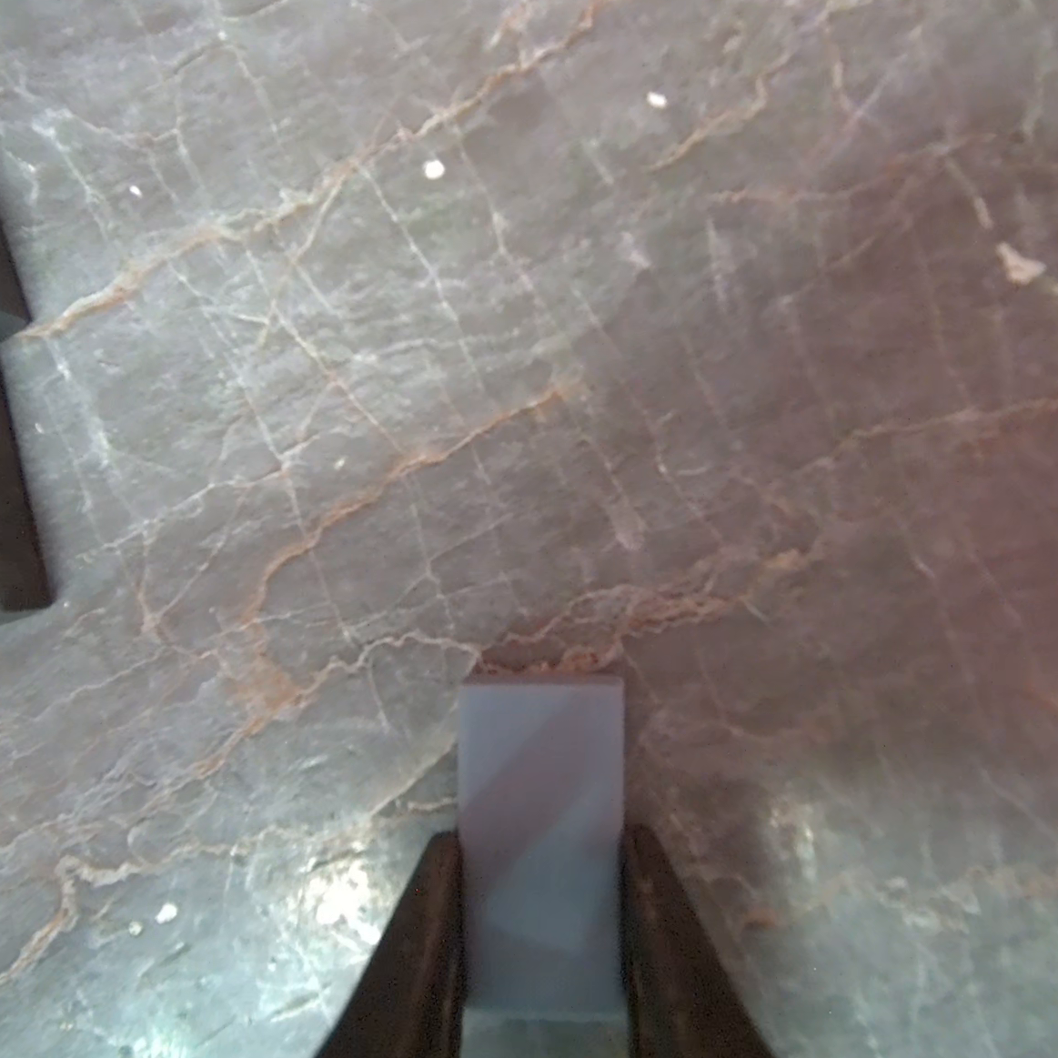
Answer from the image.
Does the width of the grey-blue eraser at x=539, y=727 exceed 1 centimeter? True or false?
=> True.
What's the depth of the grey-blue eraser at x=539, y=727 in this frame?
=> About 9.0 centimeters.
